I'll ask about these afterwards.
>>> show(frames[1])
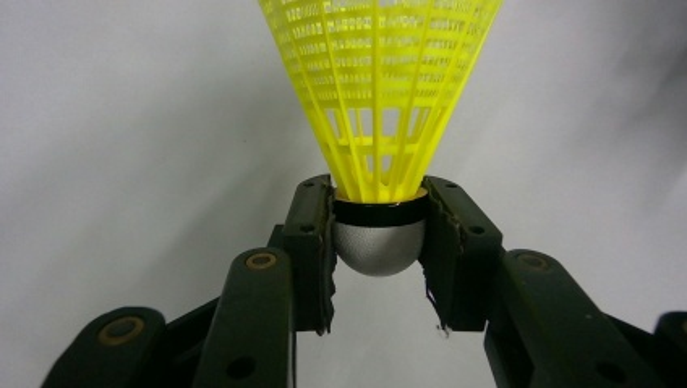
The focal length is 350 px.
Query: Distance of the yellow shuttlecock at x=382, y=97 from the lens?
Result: 67 millimeters.
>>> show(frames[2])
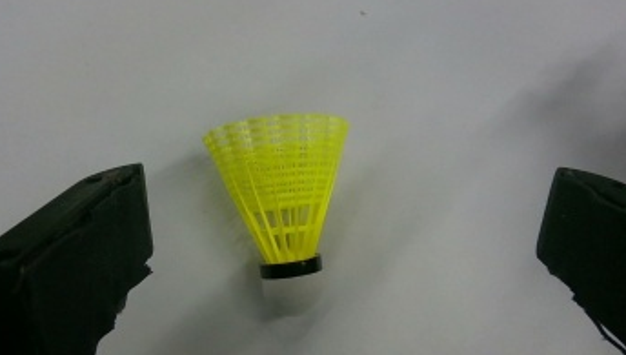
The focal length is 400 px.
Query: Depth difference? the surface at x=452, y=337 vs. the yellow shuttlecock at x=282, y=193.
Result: 32 millimeters.
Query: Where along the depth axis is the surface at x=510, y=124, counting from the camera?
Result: 244 millimeters.
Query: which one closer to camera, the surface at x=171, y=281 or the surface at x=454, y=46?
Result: The surface at x=171, y=281.
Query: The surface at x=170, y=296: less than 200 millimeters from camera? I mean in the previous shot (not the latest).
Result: Yep.
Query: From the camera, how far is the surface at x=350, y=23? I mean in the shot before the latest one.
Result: 62 millimeters.
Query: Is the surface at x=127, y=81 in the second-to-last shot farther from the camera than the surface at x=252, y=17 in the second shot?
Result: Nope.
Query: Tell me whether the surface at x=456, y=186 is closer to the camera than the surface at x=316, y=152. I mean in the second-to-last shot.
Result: Yep.
